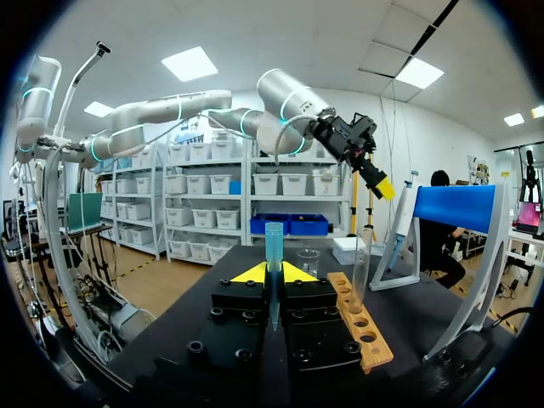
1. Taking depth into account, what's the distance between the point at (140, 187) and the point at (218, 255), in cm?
~156.7 cm
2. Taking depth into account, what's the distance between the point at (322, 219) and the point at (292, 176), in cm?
~63.0 cm
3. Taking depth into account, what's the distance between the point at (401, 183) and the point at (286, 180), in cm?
~184.8 cm
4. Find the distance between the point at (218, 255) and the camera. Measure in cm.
Its depth is about 198.1 cm.
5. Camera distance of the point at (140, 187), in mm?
The depth is 2110 mm.
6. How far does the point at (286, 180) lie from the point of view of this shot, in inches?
76.0 in from the camera.
